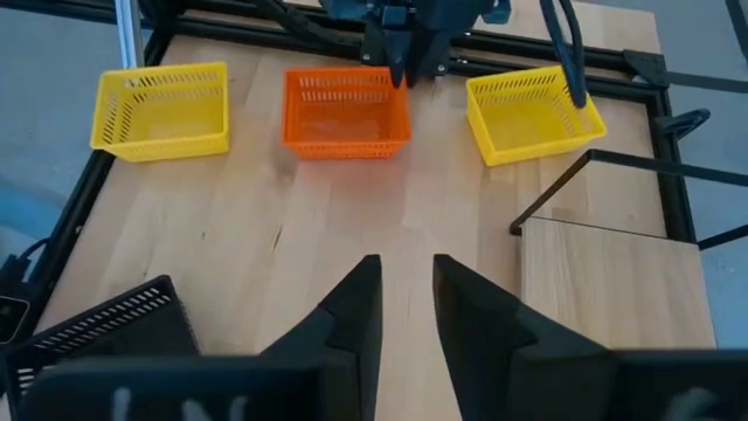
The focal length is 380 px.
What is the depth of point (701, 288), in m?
0.407
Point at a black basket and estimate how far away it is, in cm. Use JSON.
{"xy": [136, 325], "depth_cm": 40.9}
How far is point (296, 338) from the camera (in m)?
0.060
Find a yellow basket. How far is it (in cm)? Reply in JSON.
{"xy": [161, 104], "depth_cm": 52.1}
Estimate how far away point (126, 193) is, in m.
0.477
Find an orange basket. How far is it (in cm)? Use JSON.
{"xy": [346, 122], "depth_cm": 52.7}
